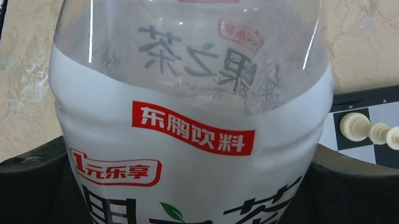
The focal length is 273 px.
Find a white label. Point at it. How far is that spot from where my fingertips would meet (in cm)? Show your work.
Where the fingertips would meet: pixel (184, 111), depth: about 14.9 cm
White label: pixel (195, 143), depth: about 5.6 cm
Ahead = object depth - fingertip depth = 5.6 - 14.9 = -9.3 cm
Right of the fingertips: about 0.3 cm
Down from the fingertips: about -0.4 cm
Distance = sqrt(ahead^2 + right^2 + down^2) = sqrt((-9.3)^2 + 0.3^2 + (-0.4)^2) = 9.3 cm
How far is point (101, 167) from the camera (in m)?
0.062
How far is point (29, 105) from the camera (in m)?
0.251
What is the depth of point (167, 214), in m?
0.065
